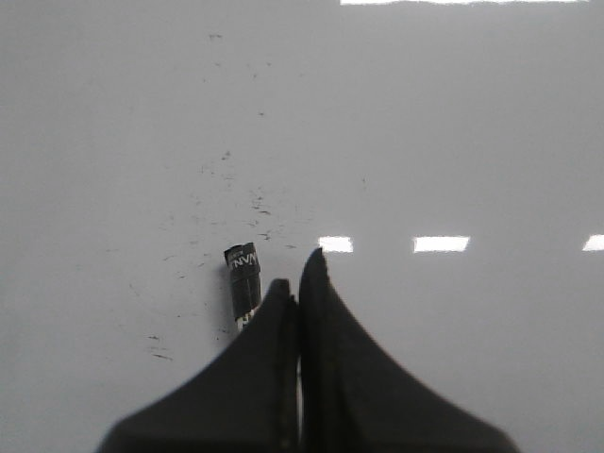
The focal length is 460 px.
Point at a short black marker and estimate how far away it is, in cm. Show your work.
Location: (243, 274)
Endpoints: (231, 287), (260, 282)
Span in the image = sqrt((260 - 231)^2 + (287 - 282)^2) = 29 px
Real span ≈ 1.9 cm
Depth = focal length * real span / span in the image = 460 * 1.9 / 29 = 30.1 cm
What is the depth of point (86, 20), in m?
0.357
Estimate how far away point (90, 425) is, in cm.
31.2
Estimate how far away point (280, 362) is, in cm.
8.4
